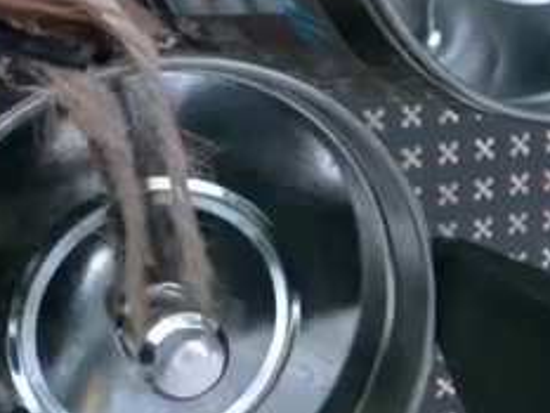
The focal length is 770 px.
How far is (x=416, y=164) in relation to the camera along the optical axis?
0.722ft

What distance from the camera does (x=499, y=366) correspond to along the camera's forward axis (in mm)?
102

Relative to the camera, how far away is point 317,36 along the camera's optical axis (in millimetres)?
121

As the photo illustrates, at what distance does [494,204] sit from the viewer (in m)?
0.23

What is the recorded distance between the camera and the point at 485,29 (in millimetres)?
113

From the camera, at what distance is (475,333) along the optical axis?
0.10 m

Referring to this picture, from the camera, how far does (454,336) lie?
0.363 feet

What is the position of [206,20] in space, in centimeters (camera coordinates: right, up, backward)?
(-1.4, 3.8, -15.4)

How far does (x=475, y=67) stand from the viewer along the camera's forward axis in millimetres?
113

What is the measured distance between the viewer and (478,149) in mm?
228
